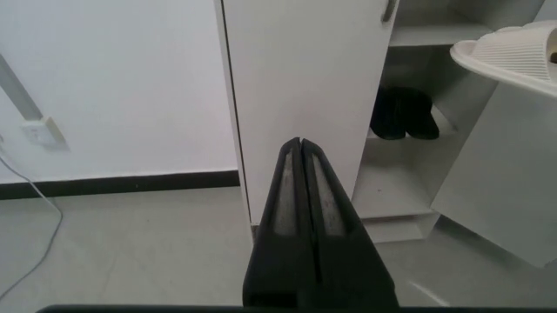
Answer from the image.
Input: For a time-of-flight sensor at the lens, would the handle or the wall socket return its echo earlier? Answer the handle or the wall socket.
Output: The handle.
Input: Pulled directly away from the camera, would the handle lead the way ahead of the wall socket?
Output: No.
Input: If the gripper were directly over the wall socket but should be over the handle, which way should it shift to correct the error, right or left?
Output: Right.
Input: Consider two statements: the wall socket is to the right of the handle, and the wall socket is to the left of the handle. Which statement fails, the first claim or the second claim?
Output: The first claim.
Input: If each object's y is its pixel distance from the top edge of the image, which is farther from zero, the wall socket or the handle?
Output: The wall socket.
